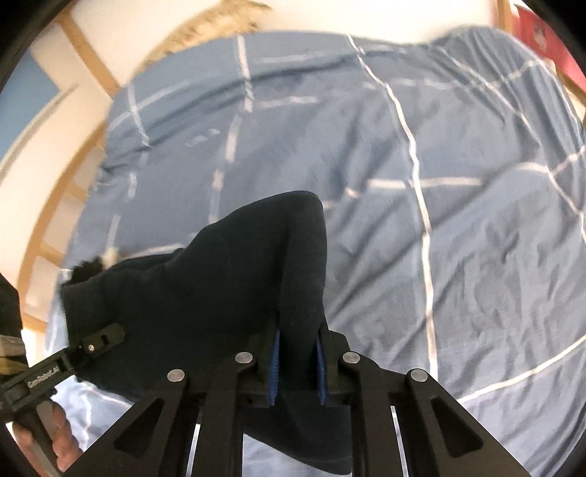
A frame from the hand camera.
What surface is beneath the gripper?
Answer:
A bed with a blue-grey, white-lined cover
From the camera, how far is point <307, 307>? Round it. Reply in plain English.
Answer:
4 in.
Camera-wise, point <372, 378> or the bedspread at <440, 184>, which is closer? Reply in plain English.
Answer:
Point <372, 378> is closest.
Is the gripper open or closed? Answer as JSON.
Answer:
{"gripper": "open"}
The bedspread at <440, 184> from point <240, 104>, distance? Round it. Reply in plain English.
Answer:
About 18 in apart.
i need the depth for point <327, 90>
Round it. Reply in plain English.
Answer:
16 in, roughly.
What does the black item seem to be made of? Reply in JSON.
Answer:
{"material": "fabric"}
